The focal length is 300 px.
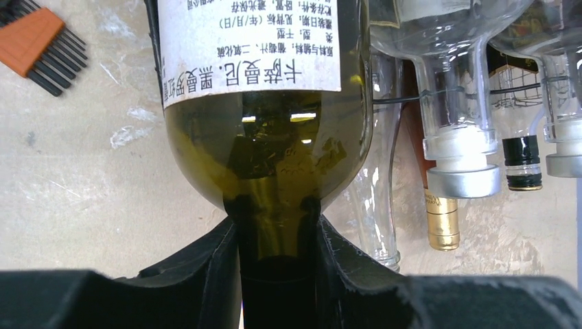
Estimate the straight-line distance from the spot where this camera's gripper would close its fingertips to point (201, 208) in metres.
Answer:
0.13

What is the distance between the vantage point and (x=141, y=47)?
0.24 meters

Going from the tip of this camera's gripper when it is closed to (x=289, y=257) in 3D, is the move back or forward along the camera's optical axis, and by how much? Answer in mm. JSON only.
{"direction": "back", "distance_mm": 43}

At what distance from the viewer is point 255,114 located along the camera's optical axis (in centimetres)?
8.5

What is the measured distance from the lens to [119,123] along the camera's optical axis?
0.24 meters

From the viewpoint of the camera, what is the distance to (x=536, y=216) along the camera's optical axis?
39.2 cm

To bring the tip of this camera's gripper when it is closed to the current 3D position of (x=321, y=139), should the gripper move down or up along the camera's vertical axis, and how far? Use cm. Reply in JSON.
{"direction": "up", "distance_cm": 3.3}

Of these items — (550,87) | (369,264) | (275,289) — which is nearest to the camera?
(369,264)

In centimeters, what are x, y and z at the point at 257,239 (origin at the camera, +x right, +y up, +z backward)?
(-1.3, -2.6, -10.4)

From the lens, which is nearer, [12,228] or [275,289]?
[275,289]

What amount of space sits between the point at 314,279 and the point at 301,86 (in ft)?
0.23

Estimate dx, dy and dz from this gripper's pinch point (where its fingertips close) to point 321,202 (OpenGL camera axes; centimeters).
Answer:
(1.7, 1.1, 4.3)

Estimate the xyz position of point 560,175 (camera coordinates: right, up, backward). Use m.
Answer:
(0.162, -0.006, -0.178)

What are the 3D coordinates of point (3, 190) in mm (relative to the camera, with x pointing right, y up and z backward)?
(-213, -18, -215)

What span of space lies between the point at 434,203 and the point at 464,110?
16.8 cm

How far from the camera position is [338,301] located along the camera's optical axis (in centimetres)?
6.1

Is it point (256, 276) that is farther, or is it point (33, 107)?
point (33, 107)

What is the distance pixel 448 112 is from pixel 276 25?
0.10 m

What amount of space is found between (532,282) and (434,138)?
126 mm

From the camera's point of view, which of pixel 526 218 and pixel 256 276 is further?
pixel 526 218

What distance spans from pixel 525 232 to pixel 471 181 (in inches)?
13.36

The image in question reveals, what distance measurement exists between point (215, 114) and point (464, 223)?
359 mm

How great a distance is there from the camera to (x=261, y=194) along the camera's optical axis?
0.310 ft

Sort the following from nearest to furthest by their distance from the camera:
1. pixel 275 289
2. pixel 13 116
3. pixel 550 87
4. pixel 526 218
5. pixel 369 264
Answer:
1. pixel 369 264
2. pixel 275 289
3. pixel 550 87
4. pixel 13 116
5. pixel 526 218

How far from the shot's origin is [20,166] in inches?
8.56

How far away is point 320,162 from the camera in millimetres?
94

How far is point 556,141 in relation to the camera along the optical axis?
179mm
